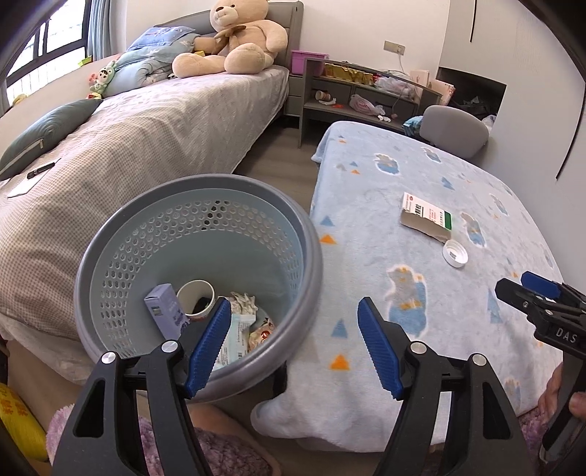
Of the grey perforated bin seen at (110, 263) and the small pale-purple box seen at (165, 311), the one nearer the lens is the grey perforated bin.
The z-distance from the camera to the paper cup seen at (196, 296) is 15 in.
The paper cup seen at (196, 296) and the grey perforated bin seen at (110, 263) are 8 in apart.
